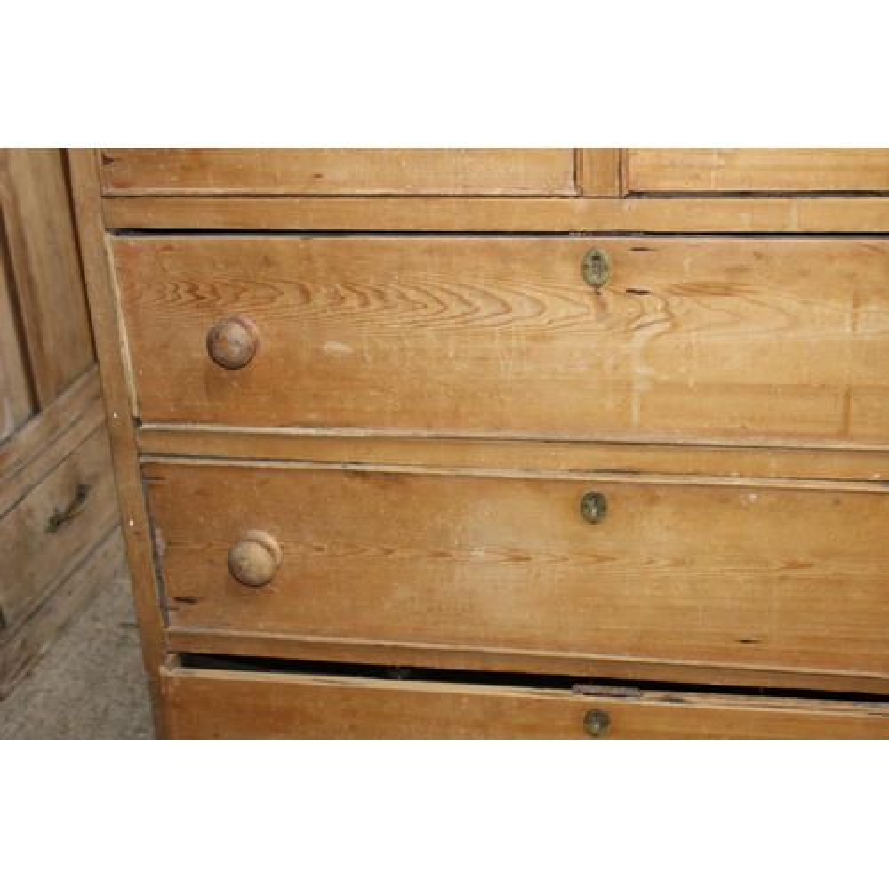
Q: If I'm looking through this camera, how far away is the round wooden knob at (255,559) in meters? No need to be exact.
A: 1.8
Q: From where this photo was taken, how far away is the top drawer at (340,173) in meters? No need to be exact.
A: 1.7
Q: Depth reading at the spot at (790,528) in meters? No need to be exact.
A: 1.8
